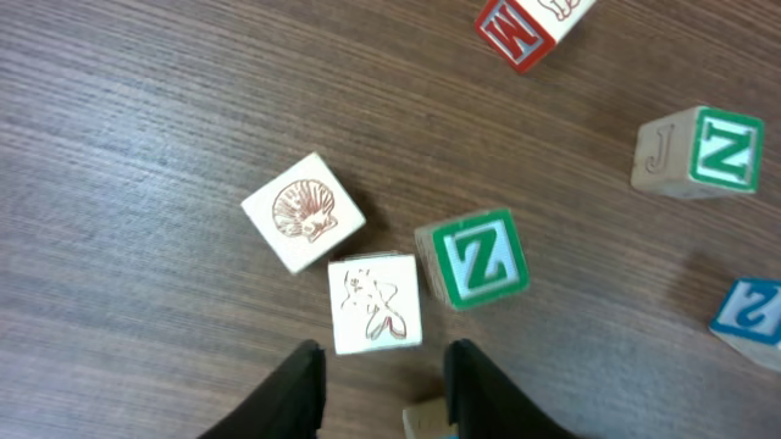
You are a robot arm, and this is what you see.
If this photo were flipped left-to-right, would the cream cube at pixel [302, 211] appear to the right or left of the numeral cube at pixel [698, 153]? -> right
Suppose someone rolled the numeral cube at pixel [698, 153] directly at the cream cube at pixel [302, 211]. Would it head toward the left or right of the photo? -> left
